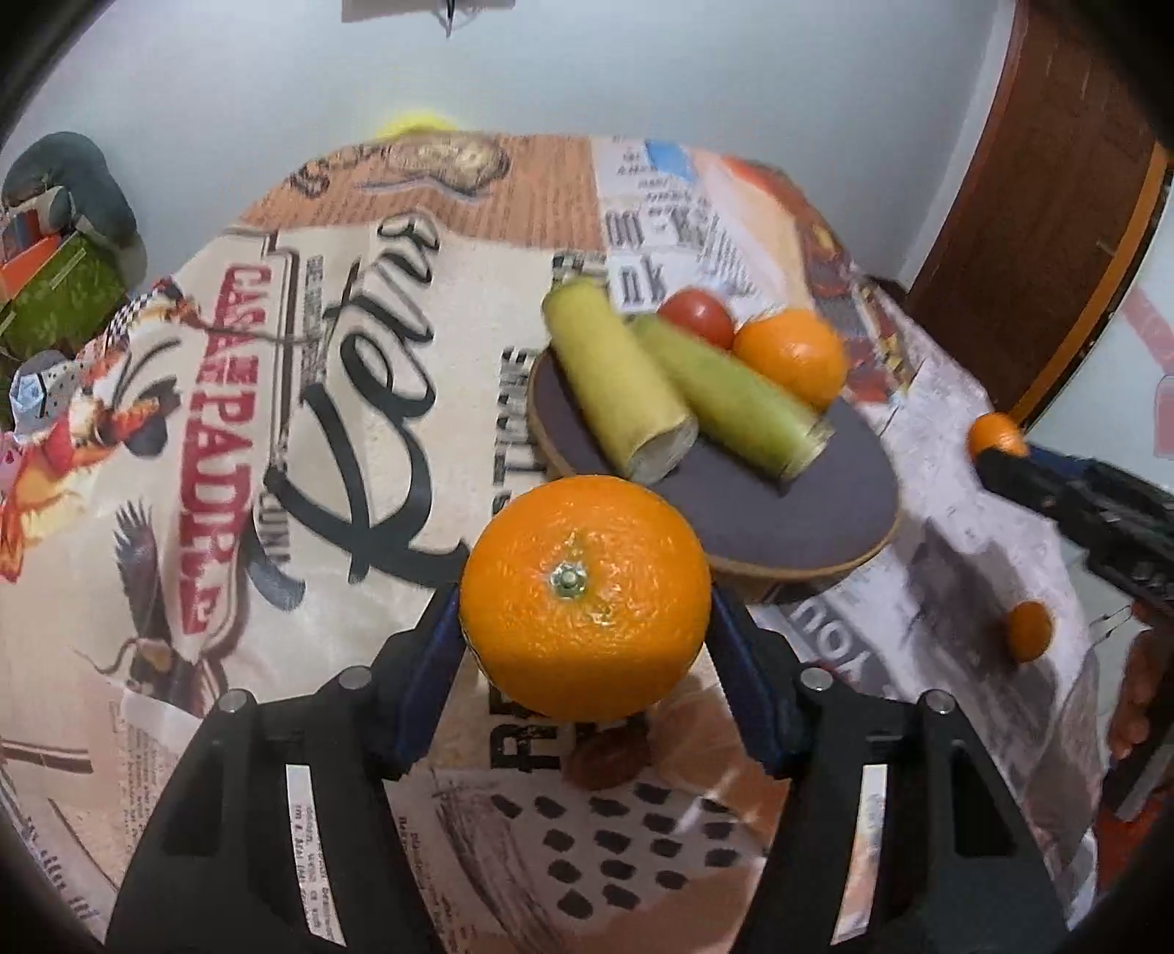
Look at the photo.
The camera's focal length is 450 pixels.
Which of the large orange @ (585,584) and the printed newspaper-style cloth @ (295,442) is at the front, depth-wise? large orange
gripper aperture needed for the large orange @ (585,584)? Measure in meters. 0.058
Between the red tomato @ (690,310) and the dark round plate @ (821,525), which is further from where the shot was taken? red tomato
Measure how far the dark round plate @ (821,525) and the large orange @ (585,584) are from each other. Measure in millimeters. 137
